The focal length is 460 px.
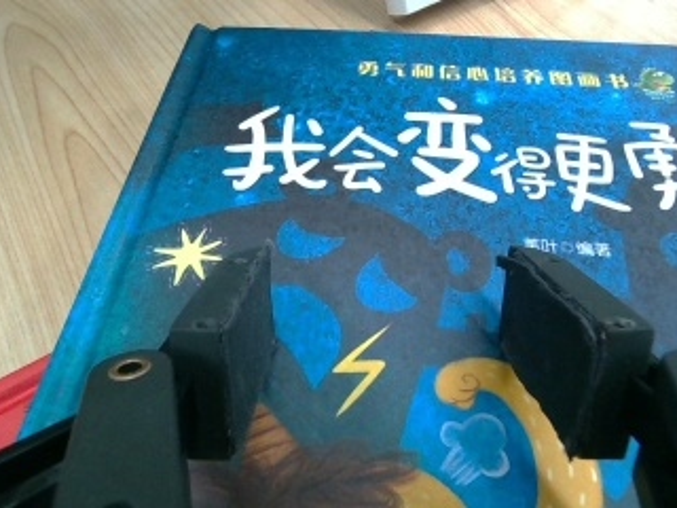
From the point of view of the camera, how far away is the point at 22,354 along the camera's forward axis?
138 millimetres

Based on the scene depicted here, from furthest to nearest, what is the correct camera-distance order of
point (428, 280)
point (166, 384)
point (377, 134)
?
point (377, 134), point (428, 280), point (166, 384)

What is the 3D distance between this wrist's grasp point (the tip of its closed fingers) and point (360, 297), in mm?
8

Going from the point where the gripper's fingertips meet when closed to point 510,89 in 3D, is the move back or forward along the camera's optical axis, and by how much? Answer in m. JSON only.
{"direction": "forward", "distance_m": 0.038}

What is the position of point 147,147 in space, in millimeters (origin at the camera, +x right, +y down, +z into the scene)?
(-58, -33, 141)

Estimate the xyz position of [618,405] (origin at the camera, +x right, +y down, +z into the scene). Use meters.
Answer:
(0.039, 0.021, 0.063)

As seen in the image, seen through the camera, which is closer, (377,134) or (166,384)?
(166,384)

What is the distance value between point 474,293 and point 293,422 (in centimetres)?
5.2

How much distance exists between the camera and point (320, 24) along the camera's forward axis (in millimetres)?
218

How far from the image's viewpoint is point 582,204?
12.5cm

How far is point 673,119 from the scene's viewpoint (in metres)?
0.141

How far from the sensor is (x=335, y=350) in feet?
0.346

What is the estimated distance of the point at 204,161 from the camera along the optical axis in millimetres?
136

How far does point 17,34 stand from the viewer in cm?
22.1

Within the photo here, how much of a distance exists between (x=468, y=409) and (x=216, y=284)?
0.059 m

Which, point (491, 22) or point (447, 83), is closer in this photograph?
point (447, 83)

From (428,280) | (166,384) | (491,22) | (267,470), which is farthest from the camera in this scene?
(491,22)

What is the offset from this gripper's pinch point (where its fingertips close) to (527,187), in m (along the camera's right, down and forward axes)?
(0.042, -0.025, 0.016)

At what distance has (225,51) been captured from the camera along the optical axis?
0.163 m

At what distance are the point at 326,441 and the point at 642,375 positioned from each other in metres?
0.060

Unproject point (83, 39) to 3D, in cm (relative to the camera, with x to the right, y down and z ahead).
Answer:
(-12.0, -10.1, 21.7)

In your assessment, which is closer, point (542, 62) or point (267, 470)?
point (267, 470)

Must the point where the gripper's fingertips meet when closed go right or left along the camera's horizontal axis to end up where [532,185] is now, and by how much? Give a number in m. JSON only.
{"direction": "right", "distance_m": 0.043}

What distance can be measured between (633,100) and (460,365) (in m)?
0.110

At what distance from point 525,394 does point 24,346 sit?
0.462 ft

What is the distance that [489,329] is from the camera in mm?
107

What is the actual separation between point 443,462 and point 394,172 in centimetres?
7.7
